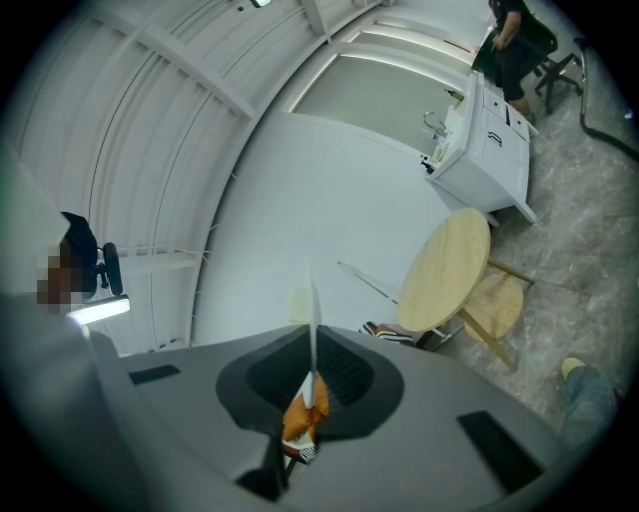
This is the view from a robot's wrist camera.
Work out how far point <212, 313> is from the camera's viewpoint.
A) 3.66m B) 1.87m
B

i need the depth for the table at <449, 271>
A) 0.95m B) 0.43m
B

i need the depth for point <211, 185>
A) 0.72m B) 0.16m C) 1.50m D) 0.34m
C

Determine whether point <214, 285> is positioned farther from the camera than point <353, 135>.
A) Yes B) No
A

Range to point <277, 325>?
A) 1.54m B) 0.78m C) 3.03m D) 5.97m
A

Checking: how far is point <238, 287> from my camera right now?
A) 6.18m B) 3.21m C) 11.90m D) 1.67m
D

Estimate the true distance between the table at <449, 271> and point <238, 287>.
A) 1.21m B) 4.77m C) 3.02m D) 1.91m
D

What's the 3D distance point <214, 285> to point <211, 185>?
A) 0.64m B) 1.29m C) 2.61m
B

